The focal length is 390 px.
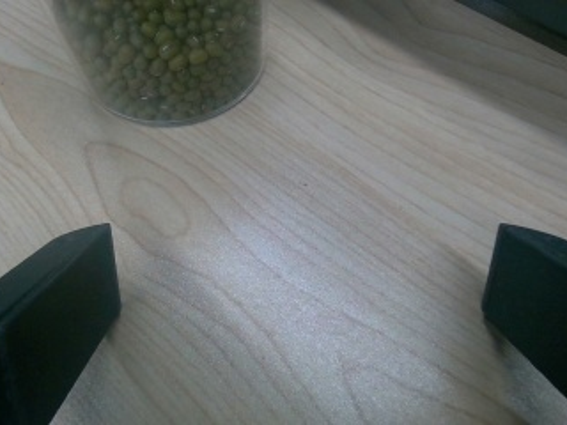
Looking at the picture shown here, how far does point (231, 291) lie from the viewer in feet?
0.317

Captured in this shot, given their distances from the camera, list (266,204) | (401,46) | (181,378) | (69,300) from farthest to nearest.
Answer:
(401,46) > (266,204) > (181,378) > (69,300)

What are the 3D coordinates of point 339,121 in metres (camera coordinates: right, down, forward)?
(0.018, -0.029, 0.123)

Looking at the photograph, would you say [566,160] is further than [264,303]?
Yes

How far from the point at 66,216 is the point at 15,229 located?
0.014m

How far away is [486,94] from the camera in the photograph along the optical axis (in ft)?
0.429

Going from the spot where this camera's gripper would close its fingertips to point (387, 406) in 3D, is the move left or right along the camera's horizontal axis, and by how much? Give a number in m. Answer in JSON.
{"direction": "right", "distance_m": 0.019}

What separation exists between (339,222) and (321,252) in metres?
0.010

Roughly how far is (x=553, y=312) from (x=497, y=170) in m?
0.059

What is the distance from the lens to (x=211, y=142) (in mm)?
118

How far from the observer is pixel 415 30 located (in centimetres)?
14.5

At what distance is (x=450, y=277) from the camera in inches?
3.96

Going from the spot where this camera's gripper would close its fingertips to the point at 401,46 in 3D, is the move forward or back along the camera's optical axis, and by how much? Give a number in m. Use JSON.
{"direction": "forward", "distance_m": 0.028}

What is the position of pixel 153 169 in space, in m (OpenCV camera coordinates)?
(-0.039, -0.013, 0.113)

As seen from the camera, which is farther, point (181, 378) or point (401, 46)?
point (401, 46)

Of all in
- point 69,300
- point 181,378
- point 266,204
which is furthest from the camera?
point 266,204

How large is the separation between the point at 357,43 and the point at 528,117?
62 mm

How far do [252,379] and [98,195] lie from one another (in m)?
0.066

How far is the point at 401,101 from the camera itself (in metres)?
0.128

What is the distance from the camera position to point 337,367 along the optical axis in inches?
3.52

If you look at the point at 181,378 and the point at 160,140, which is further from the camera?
the point at 160,140

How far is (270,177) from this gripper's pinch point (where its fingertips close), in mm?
18

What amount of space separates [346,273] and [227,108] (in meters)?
0.064

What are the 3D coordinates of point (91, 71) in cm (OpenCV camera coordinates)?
(-5.6, -4.1, 10.8)

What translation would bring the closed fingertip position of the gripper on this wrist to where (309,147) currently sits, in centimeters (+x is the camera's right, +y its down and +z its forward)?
(0.4, -2.6, 0.5)

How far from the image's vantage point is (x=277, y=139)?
119 mm

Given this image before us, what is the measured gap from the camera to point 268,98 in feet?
0.417
